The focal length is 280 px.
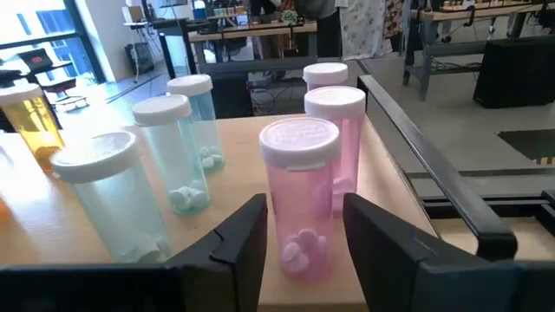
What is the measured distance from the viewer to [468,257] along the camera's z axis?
0.061 m

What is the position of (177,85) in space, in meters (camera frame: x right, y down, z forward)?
(-0.064, -0.043, 0.169)

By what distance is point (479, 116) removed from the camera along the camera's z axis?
256.5cm

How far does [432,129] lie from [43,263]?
2.719 m

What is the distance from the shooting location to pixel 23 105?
0.194 m

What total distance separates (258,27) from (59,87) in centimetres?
273.0

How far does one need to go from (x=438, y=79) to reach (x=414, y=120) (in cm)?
111.0

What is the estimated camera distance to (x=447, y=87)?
10.423 feet

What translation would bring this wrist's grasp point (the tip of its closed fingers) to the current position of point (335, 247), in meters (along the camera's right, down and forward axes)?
(0.013, 0.023, 0.018)

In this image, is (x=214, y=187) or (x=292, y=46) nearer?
(x=214, y=187)

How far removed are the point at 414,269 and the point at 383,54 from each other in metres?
5.111

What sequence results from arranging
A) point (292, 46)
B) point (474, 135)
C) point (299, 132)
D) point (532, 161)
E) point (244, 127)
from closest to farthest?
point (299, 132)
point (244, 127)
point (532, 161)
point (474, 135)
point (292, 46)

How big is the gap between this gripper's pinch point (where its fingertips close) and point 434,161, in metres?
0.061

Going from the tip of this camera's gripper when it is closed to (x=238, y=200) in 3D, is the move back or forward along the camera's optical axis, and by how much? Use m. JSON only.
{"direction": "forward", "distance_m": 0.056}

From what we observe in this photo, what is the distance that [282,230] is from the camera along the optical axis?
0.353 ft

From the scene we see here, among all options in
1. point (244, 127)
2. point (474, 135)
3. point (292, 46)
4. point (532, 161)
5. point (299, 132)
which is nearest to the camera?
point (299, 132)

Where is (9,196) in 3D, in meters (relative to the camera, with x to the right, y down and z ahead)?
(-0.190, 0.027, 0.193)

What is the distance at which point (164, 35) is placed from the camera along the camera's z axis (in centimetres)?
320.0

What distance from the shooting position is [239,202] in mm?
163

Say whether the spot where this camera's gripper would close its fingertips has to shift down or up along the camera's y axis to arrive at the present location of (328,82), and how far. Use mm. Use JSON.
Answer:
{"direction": "up", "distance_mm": 61}

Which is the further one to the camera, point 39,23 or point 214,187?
point 39,23

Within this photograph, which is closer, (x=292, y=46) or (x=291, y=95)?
(x=292, y=46)

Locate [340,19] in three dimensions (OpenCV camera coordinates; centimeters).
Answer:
(91.9, -220.5, 449.7)

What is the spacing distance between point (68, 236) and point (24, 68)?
2.918 m

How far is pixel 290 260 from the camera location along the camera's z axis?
0.112 m

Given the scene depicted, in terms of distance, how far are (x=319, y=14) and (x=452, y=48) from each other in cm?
230.6

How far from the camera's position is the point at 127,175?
0.095 meters
